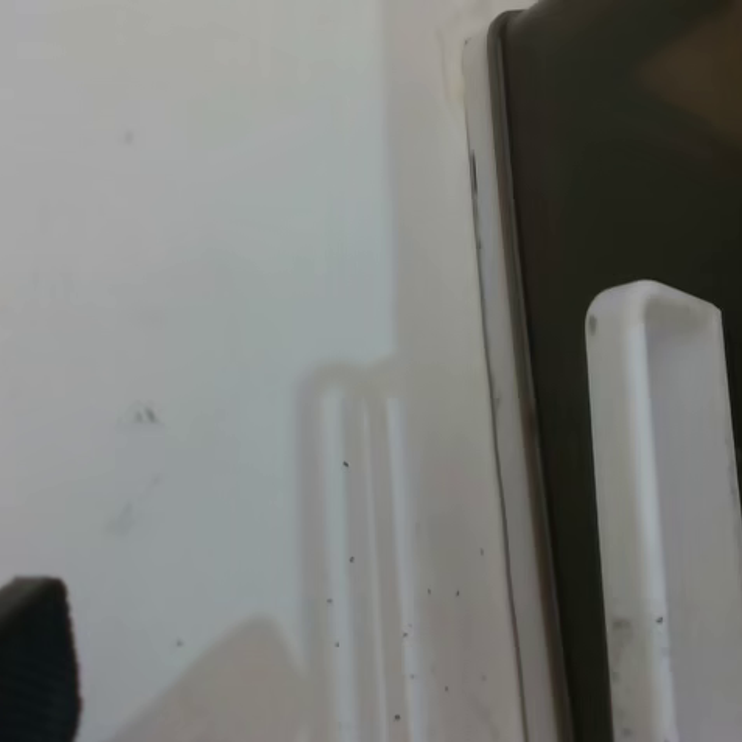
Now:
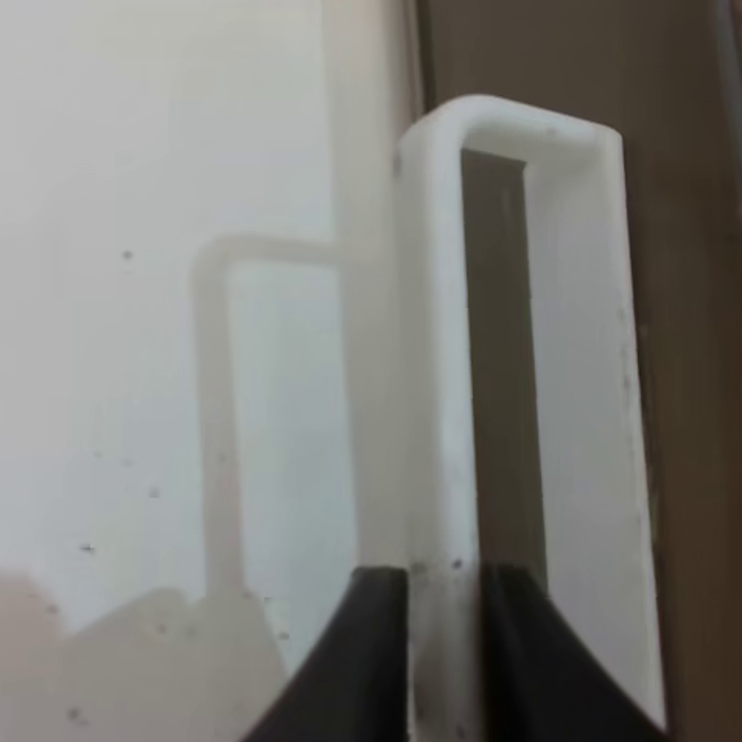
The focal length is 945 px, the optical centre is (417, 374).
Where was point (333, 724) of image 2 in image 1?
on the gripper
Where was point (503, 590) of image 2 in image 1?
on the gripper
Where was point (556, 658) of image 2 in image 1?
on the gripper
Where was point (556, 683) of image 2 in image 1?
on the gripper
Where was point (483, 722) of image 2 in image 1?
on the gripper
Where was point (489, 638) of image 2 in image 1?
on the gripper
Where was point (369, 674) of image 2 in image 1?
on the gripper
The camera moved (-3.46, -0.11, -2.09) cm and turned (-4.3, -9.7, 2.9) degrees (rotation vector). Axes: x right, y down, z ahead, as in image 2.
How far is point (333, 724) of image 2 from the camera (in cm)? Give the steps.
Match in image 1: it moves with the camera, so can't triangulate
Depth ≈ 8.2 cm
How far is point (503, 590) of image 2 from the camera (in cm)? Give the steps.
Match in image 1: it moves with the camera, so can't triangulate
Depth ≈ 10.7 cm
